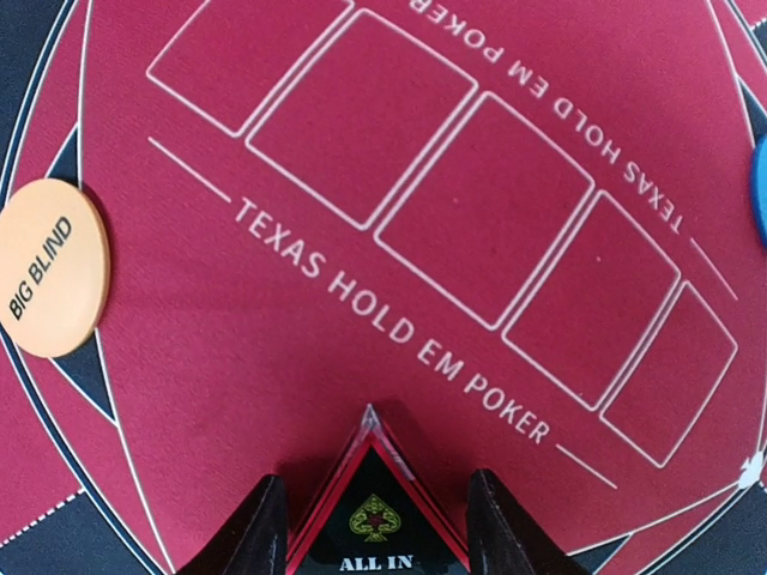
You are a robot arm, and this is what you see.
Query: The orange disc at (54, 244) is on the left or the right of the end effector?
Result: Going by the photo, left.
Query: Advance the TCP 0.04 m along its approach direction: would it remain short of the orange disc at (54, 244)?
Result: no
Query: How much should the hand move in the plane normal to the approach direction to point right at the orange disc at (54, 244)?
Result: It's 0.085 m to the left and 0.059 m up.
